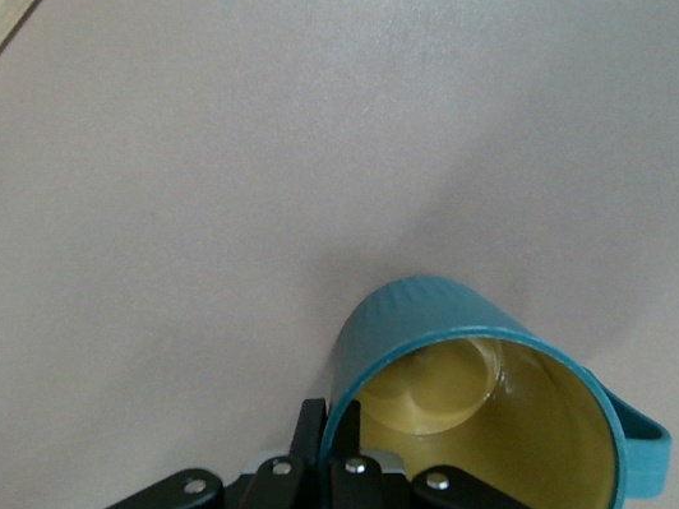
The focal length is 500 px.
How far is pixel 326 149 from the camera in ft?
0.71

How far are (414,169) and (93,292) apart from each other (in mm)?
154

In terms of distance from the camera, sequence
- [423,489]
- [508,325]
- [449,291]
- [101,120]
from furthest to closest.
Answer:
[101,120] > [449,291] > [508,325] > [423,489]

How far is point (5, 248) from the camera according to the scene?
22.5 centimetres

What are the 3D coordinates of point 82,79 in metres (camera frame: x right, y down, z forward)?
(-0.110, -0.075, 0.214)

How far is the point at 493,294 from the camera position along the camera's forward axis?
22.5cm

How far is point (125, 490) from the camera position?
241mm

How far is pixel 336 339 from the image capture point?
22.9 centimetres

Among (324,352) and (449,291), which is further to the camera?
(324,352)

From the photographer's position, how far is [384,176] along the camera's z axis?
0.22 m

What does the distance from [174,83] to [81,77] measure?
0.04 metres

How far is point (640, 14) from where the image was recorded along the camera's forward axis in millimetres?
207

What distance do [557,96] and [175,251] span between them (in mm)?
184

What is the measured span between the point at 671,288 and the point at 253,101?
0.693 feet

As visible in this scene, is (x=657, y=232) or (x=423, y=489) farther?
(x=657, y=232)

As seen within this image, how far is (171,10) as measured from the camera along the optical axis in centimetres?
20.9

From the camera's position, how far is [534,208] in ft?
0.72

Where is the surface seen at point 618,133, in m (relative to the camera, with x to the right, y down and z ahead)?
(0.126, -0.055, 0.215)

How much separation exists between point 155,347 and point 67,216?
0.07m

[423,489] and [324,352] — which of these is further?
[324,352]

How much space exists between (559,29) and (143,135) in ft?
0.61

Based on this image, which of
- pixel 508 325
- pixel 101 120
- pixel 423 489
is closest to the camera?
pixel 423 489

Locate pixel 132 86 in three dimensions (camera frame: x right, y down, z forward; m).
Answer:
(-0.089, -0.072, 0.214)
